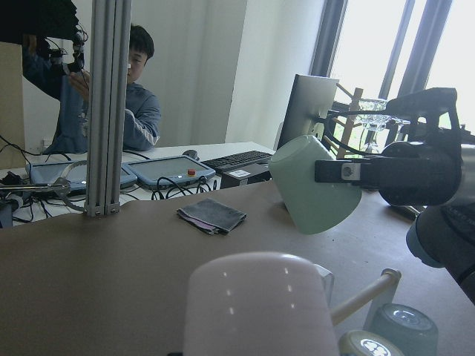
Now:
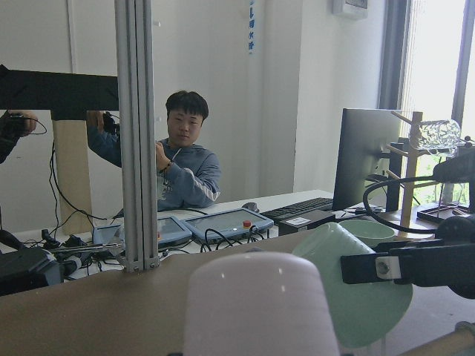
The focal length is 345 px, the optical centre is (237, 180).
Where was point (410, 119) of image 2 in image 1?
[350, 92]
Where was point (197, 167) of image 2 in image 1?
[137, 108]
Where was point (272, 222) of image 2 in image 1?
[214, 171]
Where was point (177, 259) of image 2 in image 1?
[135, 205]
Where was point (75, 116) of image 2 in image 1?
[10, 38]
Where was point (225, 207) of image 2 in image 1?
[165, 152]
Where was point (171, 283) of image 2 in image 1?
[134, 228]
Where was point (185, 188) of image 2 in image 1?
[126, 130]
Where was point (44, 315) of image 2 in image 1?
[12, 256]
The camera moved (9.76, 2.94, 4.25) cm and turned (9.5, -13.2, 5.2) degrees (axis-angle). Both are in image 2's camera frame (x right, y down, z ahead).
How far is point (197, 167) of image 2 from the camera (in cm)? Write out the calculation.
In image 1: (137, 108)
Lens distortion: small
Without the rotation = (137, 108) rotated by (-9.5, 13.2, -5.2) degrees = (217, 173)
Parallax in x = 217 - 197 = 20 px
Pixels from centre = 217 - 237 = -20 px
Depth = (focal length * move right - pixels from centre * move ahead) / parallax = (345 * 9.76 - (-20) * 4.25) / 20 = (3367.2 - (-85)) / 20 = 3452.2 / 20 = 172.6 cm
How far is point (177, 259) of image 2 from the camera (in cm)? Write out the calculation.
In image 1: (135, 205)
Lens distortion: small
Without the rotation = (135, 205) rotated by (-9.5, 13.2, -5.2) degrees = (221, 267)
Parallax in x = 221 - 177 = 44 px
Pixels from centre = 221 - 237 = -16 px
Depth = (focal length * move right - pixels from centre * move ahead) / parallax = (345 * 9.76 - (-16) * 4.25) / 44 = (3367.2 - (-68)) / 44 = 3435.2 / 44 = 78.1 cm
